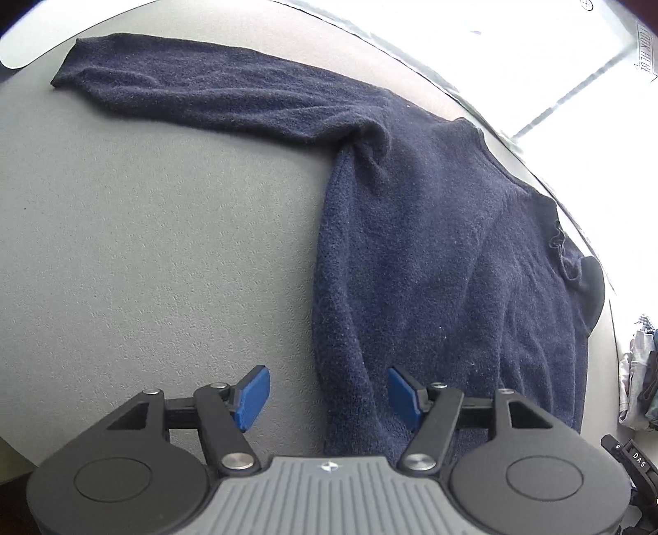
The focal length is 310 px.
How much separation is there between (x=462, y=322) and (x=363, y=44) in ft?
1.69

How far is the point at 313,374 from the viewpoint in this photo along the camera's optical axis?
0.21 metres

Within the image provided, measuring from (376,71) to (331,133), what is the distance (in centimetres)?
25.5

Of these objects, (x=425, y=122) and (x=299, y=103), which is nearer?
(x=299, y=103)

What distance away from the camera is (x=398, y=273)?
23.2cm

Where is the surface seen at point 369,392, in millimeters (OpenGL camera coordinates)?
(25, -57, -182)

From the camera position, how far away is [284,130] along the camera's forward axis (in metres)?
0.25

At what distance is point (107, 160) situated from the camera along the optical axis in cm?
18.2

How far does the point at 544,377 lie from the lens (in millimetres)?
297

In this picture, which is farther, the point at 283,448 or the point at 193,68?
the point at 193,68

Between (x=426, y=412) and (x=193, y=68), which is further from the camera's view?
(x=193, y=68)

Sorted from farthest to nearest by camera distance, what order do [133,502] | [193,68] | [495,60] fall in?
[495,60], [193,68], [133,502]

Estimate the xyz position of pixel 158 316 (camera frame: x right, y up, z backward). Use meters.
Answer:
(-0.106, -0.011, -0.172)

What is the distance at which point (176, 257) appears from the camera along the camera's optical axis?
0.617ft

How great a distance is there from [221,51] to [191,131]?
0.484 ft

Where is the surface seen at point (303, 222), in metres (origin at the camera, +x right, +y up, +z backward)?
(-0.020, 0.061, -0.240)

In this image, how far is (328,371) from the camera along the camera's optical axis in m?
0.19

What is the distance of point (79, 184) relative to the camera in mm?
168

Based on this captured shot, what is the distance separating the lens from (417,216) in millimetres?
256

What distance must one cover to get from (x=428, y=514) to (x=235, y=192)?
23.4 cm

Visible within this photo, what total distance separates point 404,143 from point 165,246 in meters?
0.25

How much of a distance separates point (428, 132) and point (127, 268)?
37.7 centimetres

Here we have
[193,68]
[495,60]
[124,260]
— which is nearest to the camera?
[124,260]
